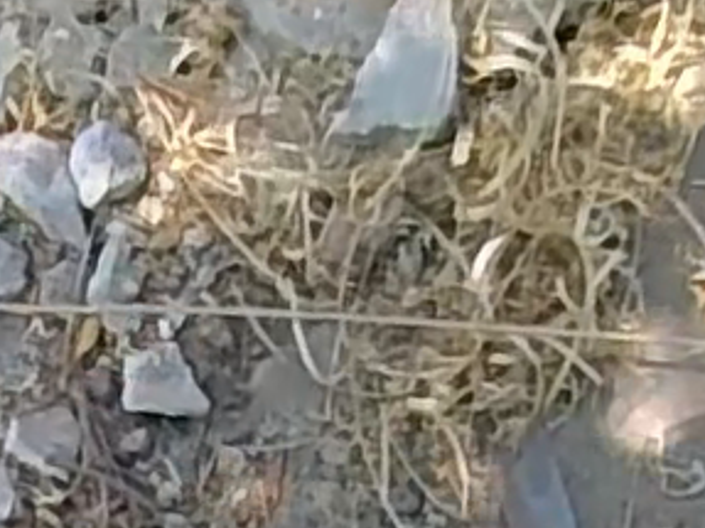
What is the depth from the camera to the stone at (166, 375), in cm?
94.3
